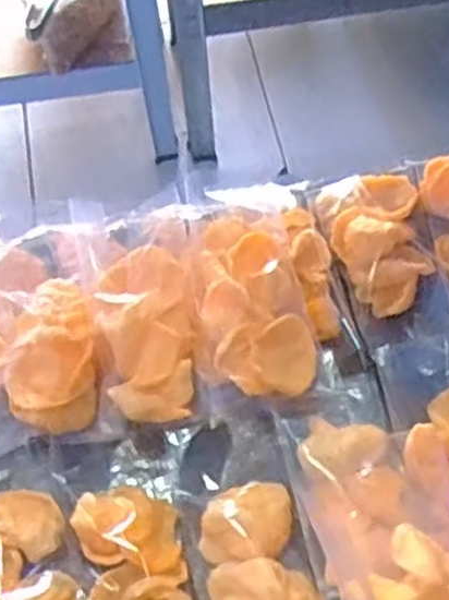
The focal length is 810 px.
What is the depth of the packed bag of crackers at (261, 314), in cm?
63.6
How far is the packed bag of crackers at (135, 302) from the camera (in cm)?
63.4
